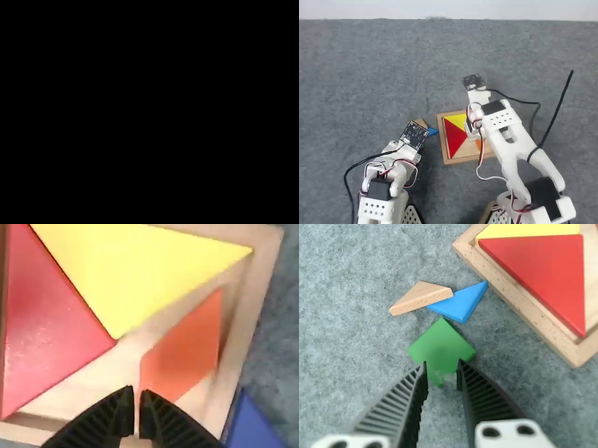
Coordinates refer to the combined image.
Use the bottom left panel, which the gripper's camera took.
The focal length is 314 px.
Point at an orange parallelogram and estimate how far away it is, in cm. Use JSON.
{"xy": [184, 349], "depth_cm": 14.4}
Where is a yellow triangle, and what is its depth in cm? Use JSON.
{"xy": [125, 272], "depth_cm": 13.4}
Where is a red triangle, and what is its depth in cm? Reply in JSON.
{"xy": [45, 330], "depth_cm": 14.4}
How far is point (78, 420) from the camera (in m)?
0.10
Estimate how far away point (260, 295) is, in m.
0.13
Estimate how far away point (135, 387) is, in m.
0.15
